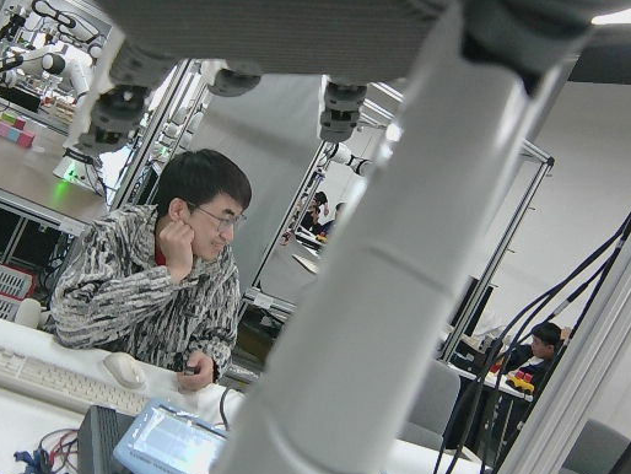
Question: Which is at less depth: the point at (22,343) or the point at (284,44)?
Answer: point at (284,44)

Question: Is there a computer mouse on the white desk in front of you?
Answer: Yes, there is.

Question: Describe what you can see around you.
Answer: A man with glasses and a fuzzy black-and-white top sits at a white desk, looking to one side. A large pale tube-like part crosses the view close to the camera. Behind him are metal frames, white robot arms and other people in a workspace.

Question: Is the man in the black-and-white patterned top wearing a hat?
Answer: No, his head is bare.

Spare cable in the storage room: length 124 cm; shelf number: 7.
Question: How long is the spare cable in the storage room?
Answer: 124 cm

Question: 170 centimeters: is the point at (54,318) farther than that from the camera? Yes or no?
Answer: no

Question: Quick one: depth of the point at (109,387) (cm)? Round it. Just the number.
Answer: 106

